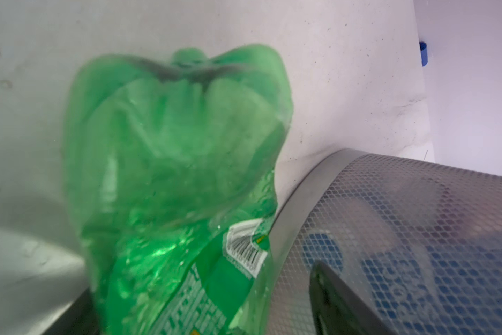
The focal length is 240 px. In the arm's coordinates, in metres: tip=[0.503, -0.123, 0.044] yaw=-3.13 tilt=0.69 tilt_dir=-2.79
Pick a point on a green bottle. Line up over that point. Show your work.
Green bottle: at (203, 296)
Going straight down, the gripper lands at: (218, 277)
Offset right in the picture: about -0.009 m
Offset up in the picture: about 0.000 m
Picture right, in the arm's axes = (cos(yaw), sin(yaw)) = (cos(-3.13), sin(-3.13)) = (-1.000, -0.012)
Picture up, in the arm's axes = (-sin(yaw), cos(yaw)) = (0.012, -1.000)
Move = offset right * picture right + offset up * picture up = -0.009 * (-1.000, -0.012) + 0.000 * (0.012, -1.000) = (0.009, 0.000) m
New position = tip + move = (0.503, -0.123) + (0.009, 0.000) = (0.512, -0.123) m
Distance to move = sqrt(0.009^2 + 0.000^2) = 0.009 m
Lined up to begin with (within 0.02 m)? 0.009 < 0.02, so yes
